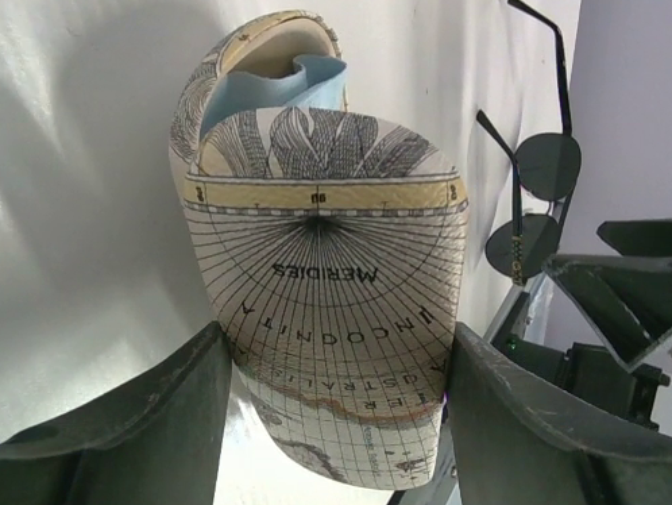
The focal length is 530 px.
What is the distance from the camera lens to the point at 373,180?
10.1 cm

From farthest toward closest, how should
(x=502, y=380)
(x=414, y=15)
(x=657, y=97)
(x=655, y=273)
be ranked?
(x=657, y=97)
(x=655, y=273)
(x=414, y=15)
(x=502, y=380)

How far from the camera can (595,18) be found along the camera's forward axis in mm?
623

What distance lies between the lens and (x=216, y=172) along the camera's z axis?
0.11 metres

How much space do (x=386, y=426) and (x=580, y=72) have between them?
0.66 metres

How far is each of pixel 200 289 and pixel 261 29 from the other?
81 millimetres

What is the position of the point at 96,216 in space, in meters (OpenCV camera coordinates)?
(-0.060, -0.009, 0.133)

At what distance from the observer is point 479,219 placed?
1.306 feet

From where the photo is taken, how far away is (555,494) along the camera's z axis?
2.77 inches

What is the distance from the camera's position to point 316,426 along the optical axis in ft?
0.48

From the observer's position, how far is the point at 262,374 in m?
0.14

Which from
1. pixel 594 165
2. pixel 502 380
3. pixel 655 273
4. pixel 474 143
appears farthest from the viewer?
pixel 594 165

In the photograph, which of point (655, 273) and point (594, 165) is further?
point (594, 165)

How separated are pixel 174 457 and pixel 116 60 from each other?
93 mm

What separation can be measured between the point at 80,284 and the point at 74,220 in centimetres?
1.6

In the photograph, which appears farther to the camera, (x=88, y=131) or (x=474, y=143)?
(x=474, y=143)

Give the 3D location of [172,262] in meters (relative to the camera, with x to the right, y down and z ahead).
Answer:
(-0.049, 0.003, 0.156)

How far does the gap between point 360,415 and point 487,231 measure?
1.044ft

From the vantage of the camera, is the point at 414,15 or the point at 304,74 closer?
the point at 304,74

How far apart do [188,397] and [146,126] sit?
7.4 centimetres

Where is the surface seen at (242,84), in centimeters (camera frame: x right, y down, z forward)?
(-2.2, -4.0, 12.6)

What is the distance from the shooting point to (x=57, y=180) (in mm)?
122

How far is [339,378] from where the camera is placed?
0.438ft
